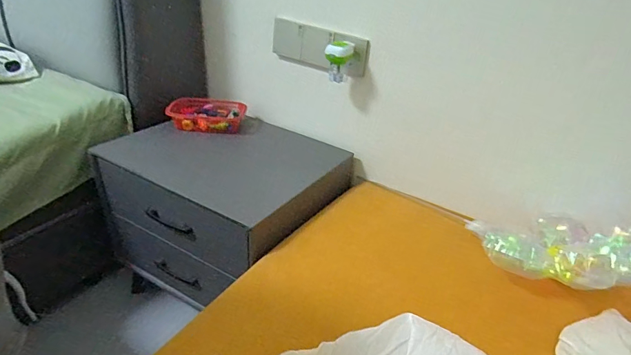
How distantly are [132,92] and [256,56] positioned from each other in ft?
1.039

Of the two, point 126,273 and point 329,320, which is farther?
point 126,273

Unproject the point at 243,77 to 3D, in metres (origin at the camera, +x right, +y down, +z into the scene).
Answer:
(-0.186, -0.264, 1.106)

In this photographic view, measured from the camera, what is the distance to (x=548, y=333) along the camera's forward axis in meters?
0.613

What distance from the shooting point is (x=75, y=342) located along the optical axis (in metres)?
1.095

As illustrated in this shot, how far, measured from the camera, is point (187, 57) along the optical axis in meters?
1.181

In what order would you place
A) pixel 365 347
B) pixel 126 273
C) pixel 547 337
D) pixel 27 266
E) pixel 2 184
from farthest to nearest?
1. pixel 126 273
2. pixel 27 266
3. pixel 2 184
4. pixel 547 337
5. pixel 365 347

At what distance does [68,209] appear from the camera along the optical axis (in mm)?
1014

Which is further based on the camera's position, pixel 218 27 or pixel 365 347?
pixel 218 27

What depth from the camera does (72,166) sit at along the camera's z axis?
0.974 metres

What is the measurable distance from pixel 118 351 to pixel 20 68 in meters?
0.769

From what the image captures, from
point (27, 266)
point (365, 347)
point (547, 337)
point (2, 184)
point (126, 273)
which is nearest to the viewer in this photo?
point (365, 347)

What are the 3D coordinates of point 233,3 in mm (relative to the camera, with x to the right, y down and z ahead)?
(-199, -431, 1042)

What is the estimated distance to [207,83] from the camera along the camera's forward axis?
3.901 feet

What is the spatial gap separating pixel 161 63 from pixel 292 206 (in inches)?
22.38

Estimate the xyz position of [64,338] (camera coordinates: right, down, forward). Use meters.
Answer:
(-0.630, 0.407, 1.078)

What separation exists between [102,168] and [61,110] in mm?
306

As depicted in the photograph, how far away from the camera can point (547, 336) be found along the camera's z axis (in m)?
0.609

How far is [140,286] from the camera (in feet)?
3.814

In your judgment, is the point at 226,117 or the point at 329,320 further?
the point at 226,117

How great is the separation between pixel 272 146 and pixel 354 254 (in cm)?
42.6

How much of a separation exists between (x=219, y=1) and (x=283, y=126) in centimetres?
34.7

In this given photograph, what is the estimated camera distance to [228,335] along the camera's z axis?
1.972 feet
